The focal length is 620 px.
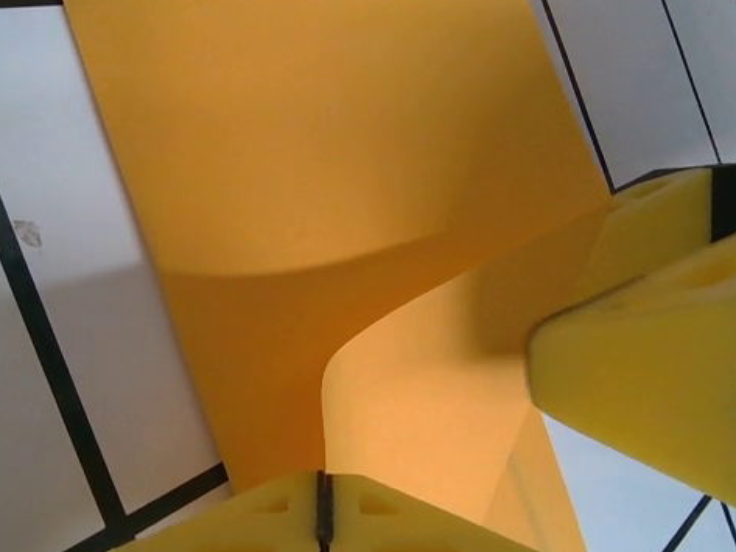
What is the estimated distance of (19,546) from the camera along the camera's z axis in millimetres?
96

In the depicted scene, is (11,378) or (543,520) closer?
(11,378)

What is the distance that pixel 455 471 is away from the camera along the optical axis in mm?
154

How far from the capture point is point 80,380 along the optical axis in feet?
0.349

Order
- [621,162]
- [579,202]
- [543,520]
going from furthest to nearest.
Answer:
1. [621,162]
2. [579,202]
3. [543,520]

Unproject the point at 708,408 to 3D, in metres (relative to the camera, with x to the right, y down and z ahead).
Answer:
(0.048, 0.019, 0.091)

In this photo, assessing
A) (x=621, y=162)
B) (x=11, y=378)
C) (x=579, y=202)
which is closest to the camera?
(x=11, y=378)

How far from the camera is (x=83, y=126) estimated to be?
115 millimetres

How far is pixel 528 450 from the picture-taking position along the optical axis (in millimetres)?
172

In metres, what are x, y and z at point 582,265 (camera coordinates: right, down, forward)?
(0.050, -0.003, 0.149)

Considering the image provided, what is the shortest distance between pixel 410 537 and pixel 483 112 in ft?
0.479

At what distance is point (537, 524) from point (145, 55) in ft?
0.502

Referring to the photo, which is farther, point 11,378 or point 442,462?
point 442,462

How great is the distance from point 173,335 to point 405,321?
5.8 centimetres

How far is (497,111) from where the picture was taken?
196mm

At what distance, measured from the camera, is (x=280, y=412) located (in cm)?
12.8

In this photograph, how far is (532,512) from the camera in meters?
0.170

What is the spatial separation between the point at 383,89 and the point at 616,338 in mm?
96

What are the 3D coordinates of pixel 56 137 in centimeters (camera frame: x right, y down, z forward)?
(-5.9, -2.6, 11.1)

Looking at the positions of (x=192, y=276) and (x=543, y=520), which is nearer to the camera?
(x=192, y=276)

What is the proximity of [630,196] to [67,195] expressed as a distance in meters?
0.130

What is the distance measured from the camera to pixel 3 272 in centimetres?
10.2

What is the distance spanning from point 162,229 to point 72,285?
0.021 metres
